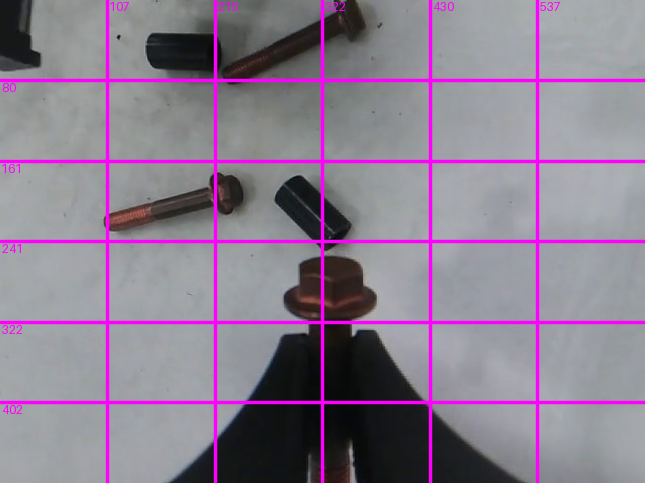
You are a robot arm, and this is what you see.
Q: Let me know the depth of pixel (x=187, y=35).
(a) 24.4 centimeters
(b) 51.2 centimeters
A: (a)
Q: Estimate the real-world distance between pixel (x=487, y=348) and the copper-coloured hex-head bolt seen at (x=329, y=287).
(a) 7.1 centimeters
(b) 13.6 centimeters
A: (b)
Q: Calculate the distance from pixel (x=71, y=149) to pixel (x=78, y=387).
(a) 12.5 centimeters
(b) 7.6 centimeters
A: (a)
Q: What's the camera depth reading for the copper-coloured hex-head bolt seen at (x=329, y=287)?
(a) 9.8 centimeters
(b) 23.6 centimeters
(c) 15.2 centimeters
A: (a)
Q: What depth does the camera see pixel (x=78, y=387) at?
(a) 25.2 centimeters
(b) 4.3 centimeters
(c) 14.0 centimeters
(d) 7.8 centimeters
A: (a)
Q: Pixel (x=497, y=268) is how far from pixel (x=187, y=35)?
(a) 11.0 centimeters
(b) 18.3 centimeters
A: (b)
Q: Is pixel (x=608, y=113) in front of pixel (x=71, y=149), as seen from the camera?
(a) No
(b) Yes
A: (b)
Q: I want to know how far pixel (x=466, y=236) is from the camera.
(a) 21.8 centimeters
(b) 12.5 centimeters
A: (a)
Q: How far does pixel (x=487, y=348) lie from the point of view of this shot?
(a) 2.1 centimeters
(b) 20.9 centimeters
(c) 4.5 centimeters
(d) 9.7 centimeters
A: (b)
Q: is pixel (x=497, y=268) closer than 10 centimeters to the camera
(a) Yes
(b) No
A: (b)
